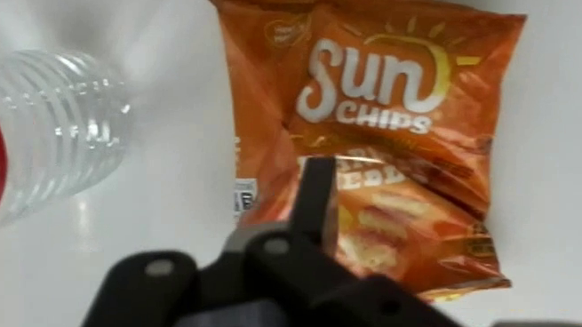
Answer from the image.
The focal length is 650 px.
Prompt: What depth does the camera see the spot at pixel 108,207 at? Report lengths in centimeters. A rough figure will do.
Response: 33 cm

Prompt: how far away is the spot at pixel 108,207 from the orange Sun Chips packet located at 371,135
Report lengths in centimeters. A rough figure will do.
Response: 14 cm

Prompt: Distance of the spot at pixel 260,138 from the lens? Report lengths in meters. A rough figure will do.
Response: 0.28 m

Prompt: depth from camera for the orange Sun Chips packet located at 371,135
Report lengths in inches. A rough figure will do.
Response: 11 in

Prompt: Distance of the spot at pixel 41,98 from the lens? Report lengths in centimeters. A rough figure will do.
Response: 25 cm

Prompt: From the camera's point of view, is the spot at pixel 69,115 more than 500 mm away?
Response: No

